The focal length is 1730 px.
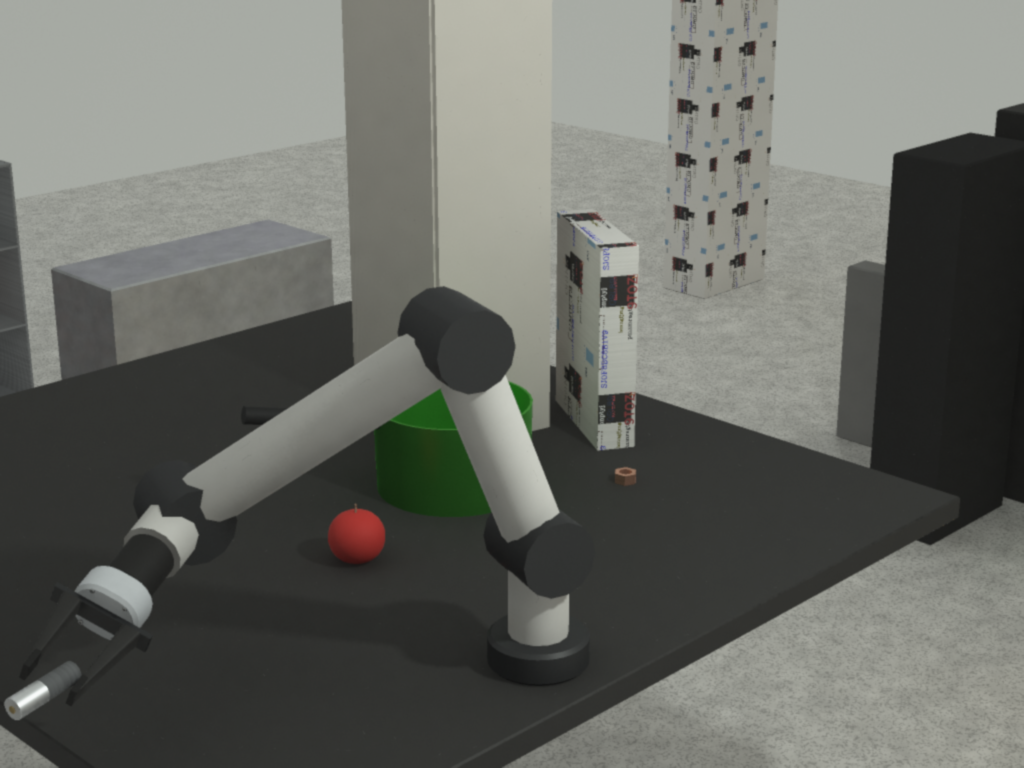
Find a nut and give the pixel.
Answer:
[625, 476]

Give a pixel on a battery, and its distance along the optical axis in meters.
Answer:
(42, 690), 1.500 meters

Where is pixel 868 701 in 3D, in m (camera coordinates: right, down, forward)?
(0.655, 0.583, 3.178)

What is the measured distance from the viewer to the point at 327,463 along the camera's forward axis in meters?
2.266

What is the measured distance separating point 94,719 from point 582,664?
18.89 inches

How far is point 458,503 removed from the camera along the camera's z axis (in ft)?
6.889

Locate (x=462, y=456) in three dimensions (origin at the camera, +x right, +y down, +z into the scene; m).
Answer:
(-0.059, 0.087, 2.078)

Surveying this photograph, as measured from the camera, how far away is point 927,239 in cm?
361.5

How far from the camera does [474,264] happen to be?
2.243 metres

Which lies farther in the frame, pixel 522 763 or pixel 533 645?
pixel 522 763

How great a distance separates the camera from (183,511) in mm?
1682

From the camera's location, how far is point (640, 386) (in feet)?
15.636

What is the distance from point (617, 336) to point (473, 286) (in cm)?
19.9

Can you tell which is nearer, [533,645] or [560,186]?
[533,645]

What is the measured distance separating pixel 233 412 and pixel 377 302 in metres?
0.268

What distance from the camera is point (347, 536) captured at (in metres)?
1.952

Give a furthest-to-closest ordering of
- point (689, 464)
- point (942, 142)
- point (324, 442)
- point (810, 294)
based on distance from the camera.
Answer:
point (810, 294) > point (942, 142) > point (689, 464) > point (324, 442)

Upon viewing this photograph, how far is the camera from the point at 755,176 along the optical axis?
18.246ft

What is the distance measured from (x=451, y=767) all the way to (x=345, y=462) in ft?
2.447
